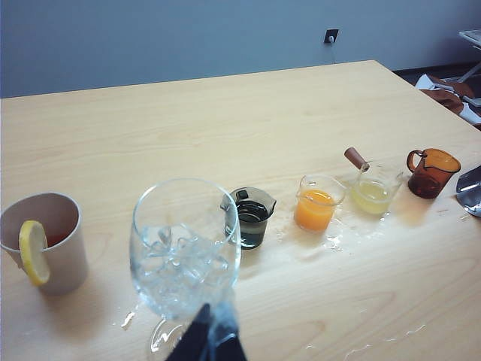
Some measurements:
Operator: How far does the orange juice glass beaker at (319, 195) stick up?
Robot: ~4.8 centimetres.
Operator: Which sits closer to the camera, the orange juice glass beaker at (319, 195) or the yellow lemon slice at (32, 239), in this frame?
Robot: The yellow lemon slice.
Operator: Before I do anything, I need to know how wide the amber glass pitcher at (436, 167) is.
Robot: ~7.4 centimetres.
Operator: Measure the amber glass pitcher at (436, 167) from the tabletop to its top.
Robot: ~6.3 centimetres.
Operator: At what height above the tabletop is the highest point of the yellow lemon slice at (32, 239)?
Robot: ~11.7 centimetres.
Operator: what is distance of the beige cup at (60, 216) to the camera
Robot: ~36.5 centimetres.
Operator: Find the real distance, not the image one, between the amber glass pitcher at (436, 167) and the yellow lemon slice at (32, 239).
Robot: ~52.0 centimetres.
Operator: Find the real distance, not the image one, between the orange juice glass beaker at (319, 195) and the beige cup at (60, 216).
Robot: ~31.8 centimetres.
